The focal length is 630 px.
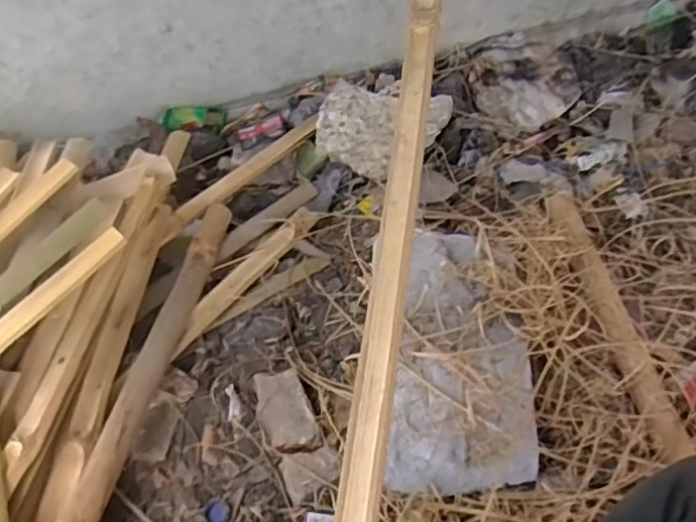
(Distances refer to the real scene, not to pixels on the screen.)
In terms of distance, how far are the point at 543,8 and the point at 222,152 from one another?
26.61 inches

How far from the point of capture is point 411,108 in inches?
20.15

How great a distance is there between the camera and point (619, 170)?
3.525 feet

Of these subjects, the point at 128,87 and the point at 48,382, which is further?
the point at 128,87

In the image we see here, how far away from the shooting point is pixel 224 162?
115.5 centimetres

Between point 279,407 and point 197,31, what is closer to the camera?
point 279,407

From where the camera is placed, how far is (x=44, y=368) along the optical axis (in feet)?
2.540

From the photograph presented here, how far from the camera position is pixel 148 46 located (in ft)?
3.494

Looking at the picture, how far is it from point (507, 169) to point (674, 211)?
0.271 m

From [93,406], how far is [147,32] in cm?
61.9

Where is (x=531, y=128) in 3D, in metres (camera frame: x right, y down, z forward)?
(0.328, -0.238, 1.130)

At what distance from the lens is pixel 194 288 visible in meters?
0.922

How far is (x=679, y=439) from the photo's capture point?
2.378ft

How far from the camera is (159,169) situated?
914 millimetres

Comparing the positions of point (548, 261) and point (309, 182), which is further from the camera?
point (309, 182)

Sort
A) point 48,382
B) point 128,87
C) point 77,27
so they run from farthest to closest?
point 128,87
point 77,27
point 48,382

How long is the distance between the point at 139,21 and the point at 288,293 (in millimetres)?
511

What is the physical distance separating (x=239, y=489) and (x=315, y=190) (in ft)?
1.726

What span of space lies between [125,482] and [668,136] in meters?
1.029

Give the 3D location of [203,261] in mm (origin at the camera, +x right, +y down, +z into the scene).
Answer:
(-215, 1, 939)

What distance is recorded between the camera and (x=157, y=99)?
1131mm

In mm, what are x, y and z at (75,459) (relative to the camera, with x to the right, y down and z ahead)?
(-323, 235, 747)

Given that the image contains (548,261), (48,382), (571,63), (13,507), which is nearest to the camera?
(13,507)
